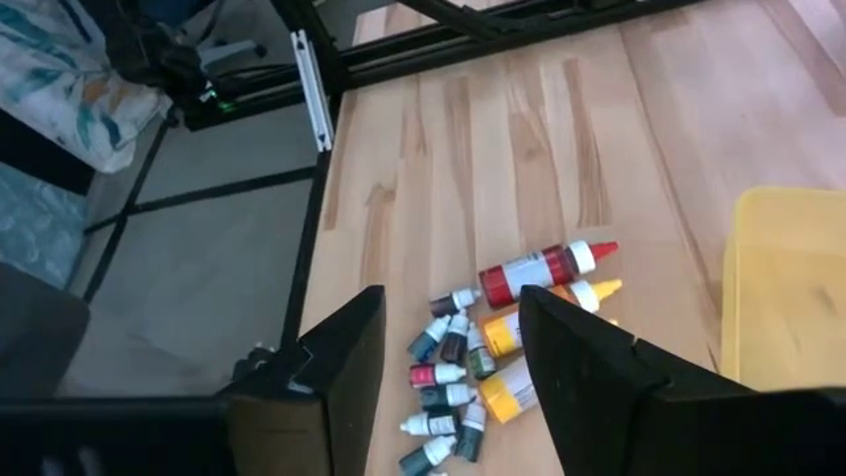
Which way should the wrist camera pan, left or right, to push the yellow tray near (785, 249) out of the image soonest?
left
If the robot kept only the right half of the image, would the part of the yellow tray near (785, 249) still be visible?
yes
